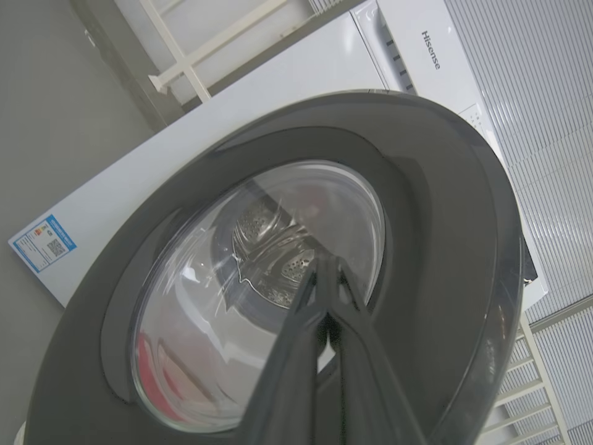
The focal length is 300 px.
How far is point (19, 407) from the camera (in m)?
0.405
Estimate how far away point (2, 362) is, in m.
0.407
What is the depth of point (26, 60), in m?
0.623
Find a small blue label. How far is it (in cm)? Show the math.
Pixel: (45, 245)
Opposite edges: (32, 228), (56, 260)
Size in the image = √((56 − 32)² + (260 − 228)²) = 40 px
True size ≈ 7.0 cm
Distance from the camera = focal length × true size ÷ size in the image = 300 × 7.0 ÷ 40 = 52.5 cm
